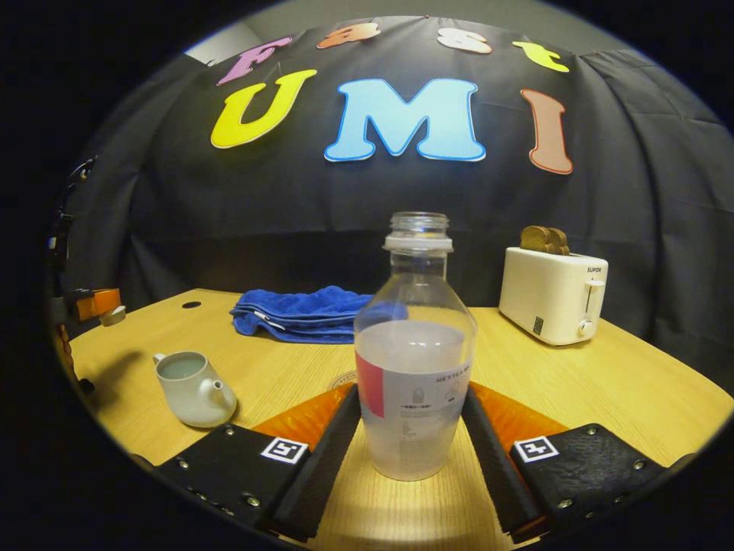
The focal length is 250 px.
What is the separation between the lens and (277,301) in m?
0.44

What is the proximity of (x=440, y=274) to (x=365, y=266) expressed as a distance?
0.44 m

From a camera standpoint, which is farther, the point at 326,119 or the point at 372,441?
the point at 326,119

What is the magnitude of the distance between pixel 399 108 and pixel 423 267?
0.57 metres

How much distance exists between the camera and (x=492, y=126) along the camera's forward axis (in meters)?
0.42

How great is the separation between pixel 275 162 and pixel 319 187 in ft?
0.54

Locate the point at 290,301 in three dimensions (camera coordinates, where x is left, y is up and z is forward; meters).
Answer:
(0.143, -0.053, 0.444)

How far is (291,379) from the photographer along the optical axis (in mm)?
266

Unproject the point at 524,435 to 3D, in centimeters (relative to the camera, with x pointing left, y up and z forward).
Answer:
(-6.1, -7.6, 6.5)

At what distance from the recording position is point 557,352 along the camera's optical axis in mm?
267

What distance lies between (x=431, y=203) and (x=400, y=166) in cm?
11.6

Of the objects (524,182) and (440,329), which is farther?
(524,182)

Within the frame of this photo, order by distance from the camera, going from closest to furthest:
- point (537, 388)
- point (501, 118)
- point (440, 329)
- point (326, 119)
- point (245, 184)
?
point (440, 329)
point (537, 388)
point (501, 118)
point (326, 119)
point (245, 184)

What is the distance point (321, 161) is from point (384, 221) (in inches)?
9.08

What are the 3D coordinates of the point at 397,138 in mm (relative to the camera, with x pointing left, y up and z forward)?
(-53, 346, 471)

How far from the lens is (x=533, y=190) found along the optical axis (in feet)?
1.41

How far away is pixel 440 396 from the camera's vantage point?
9.1cm

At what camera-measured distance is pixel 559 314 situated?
274 mm

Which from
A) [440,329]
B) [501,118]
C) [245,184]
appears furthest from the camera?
[245,184]

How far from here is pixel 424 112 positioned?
1.459 ft

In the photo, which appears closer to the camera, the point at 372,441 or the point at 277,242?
the point at 372,441

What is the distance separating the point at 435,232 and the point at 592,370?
0.33 m

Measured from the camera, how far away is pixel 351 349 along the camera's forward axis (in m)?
0.34
